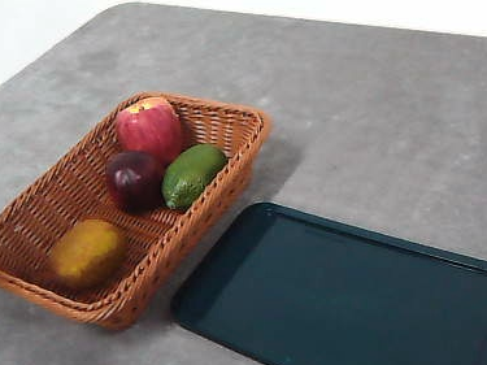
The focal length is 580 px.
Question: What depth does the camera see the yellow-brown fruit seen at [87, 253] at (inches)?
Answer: I'd say 21 in.

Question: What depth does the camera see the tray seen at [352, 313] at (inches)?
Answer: I'd say 19 in.

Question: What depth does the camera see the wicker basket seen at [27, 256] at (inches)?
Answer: I'd say 23 in.

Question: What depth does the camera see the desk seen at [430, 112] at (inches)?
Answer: I'd say 25 in.

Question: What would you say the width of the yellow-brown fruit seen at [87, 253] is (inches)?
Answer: Somewhere near 3 in.

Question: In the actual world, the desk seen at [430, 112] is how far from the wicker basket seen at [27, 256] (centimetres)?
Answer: About 46 cm.

